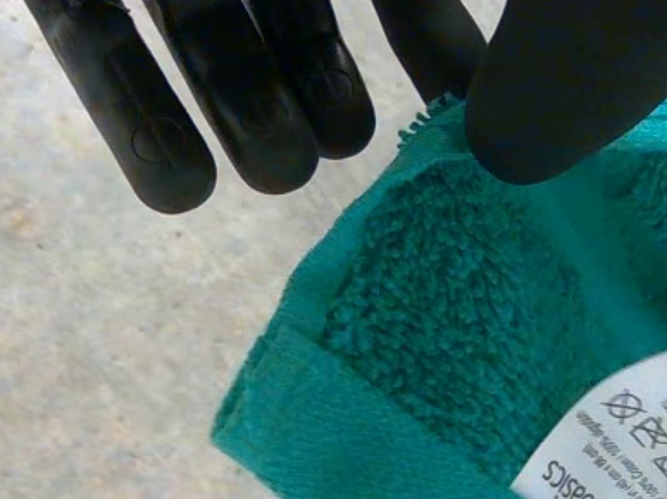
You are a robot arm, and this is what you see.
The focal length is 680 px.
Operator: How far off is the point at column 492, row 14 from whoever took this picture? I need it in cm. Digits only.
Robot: 75.0
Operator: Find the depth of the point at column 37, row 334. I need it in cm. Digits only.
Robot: 61.6
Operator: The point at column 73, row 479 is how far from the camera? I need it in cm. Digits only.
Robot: 61.3
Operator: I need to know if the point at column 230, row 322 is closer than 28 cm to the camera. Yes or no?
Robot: No
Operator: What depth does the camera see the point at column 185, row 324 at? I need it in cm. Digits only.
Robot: 64.5
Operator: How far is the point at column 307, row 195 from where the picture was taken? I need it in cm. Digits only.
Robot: 68.3
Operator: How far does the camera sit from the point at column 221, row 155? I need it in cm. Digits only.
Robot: 66.7
